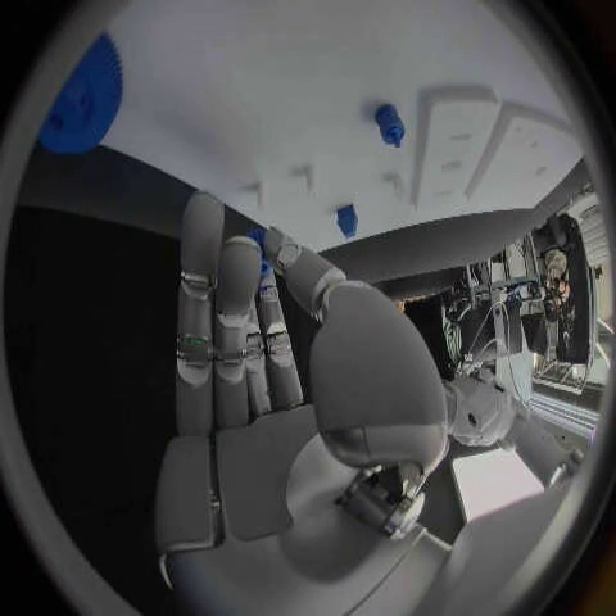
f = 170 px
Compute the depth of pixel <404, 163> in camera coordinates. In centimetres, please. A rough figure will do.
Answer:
10 centimetres.
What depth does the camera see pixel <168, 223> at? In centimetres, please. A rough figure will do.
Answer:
14 centimetres.
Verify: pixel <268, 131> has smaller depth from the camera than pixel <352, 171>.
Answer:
Yes.
